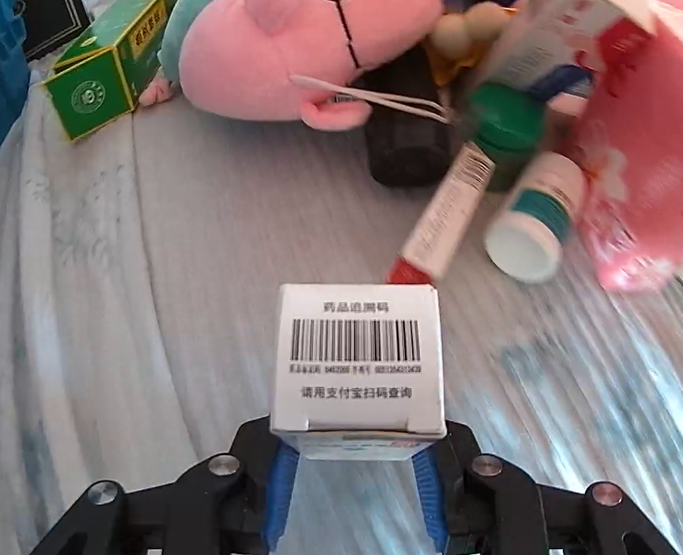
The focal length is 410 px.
Estimate the camera's range to the surface at column 365, row 365. (Unit: millimetres) Roughly is fine. Number only.
79
Using depth, how far is the surface at column 647, row 453 from the surface at column 365, row 365 (millimetres)? Roughly is fine. Number only.
145
What's the distance from my viewpoint to the surface at column 545, row 86 (millimetres)? Roughly is fine. Number only.
156
Which sits further from the lens, the surface at column 604, row 330 or the surface at column 435, row 554?
surface at column 604, row 330
Figure out whether the surface at column 647, row 453 or the surface at column 407, row 337 is nearer the camera.
surface at column 407, row 337
Does the surface at column 225, row 132 lie beyond 100 mm of the camera?
yes
